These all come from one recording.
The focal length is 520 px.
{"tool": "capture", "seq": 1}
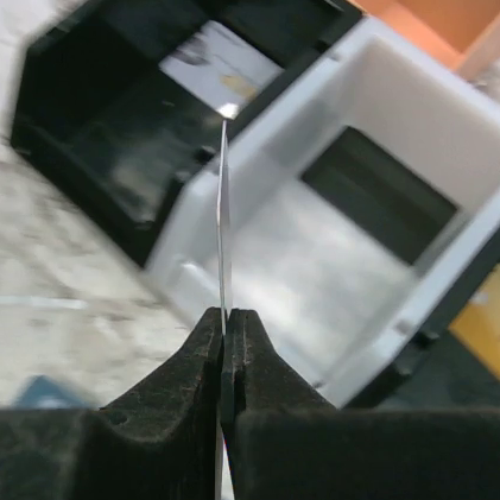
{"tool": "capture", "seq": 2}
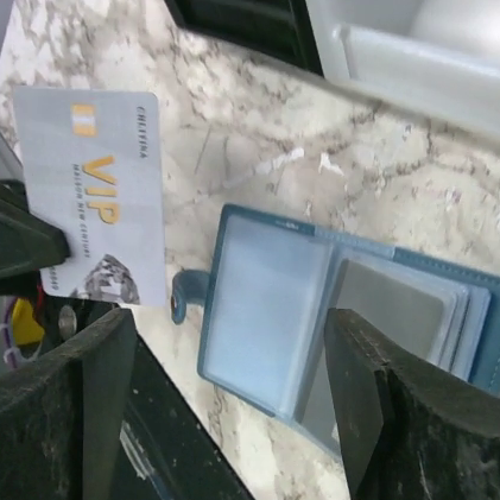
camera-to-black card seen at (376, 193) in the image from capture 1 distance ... 12.8 inches
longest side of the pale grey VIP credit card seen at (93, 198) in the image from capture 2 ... 3.2 inches
